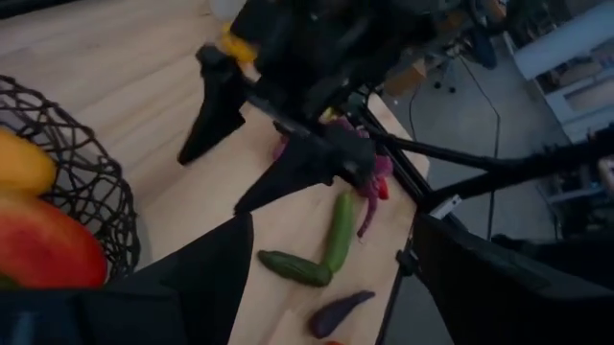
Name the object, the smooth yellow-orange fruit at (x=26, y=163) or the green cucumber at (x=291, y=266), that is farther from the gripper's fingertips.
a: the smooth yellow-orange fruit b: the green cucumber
b
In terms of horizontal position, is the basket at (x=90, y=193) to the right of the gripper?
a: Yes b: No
b
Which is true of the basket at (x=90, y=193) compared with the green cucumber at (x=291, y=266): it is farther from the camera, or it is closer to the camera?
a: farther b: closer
b
